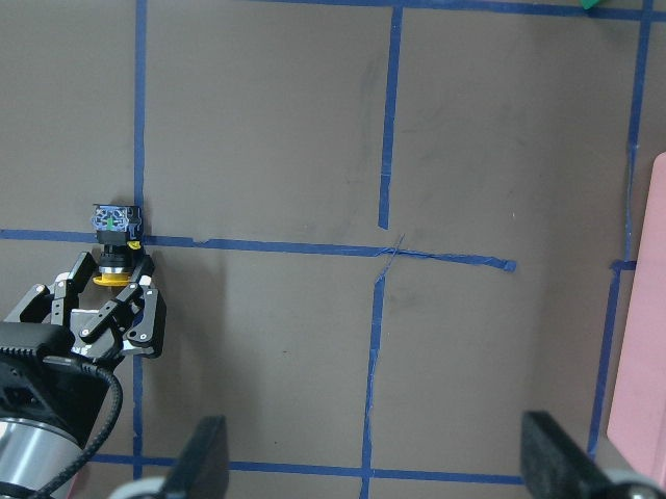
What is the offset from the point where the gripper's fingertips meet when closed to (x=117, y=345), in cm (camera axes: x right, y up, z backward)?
(-18.6, -1.8, -22.5)

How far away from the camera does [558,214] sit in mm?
473

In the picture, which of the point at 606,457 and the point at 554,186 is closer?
the point at 554,186

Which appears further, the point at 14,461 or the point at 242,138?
the point at 242,138

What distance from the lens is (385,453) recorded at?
50.7cm

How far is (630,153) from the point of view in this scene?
46.4cm

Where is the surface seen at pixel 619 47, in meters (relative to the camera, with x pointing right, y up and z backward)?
(0.268, 0.192, -0.452)

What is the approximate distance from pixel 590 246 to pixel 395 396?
245 millimetres

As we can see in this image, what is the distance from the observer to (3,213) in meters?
0.478

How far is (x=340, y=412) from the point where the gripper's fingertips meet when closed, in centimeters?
35.8

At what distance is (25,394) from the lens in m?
0.331

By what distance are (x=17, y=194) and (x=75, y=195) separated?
58 millimetres

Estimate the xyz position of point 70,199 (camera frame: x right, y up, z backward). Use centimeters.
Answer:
(-26.0, 5.2, -47.6)

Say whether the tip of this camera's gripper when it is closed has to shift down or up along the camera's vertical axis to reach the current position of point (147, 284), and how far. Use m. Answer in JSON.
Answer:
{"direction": "up", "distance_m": 0.028}

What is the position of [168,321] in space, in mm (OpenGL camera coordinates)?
(-169, -71, -491)

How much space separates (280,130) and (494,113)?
0.674ft

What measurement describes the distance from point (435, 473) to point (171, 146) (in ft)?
1.412

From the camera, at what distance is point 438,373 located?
49.5 centimetres

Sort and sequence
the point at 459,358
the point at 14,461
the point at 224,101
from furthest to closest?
1. the point at 459,358
2. the point at 224,101
3. the point at 14,461

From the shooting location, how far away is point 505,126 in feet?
1.516

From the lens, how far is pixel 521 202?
47.1cm

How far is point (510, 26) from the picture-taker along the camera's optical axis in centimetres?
45.0

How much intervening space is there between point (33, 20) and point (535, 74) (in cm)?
47.7

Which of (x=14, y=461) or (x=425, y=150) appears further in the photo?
(x=425, y=150)

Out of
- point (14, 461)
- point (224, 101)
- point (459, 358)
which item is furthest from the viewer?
point (459, 358)

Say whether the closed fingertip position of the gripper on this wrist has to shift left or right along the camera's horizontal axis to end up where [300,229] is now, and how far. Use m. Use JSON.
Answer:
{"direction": "left", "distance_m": 0.046}

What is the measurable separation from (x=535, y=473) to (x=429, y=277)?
352mm
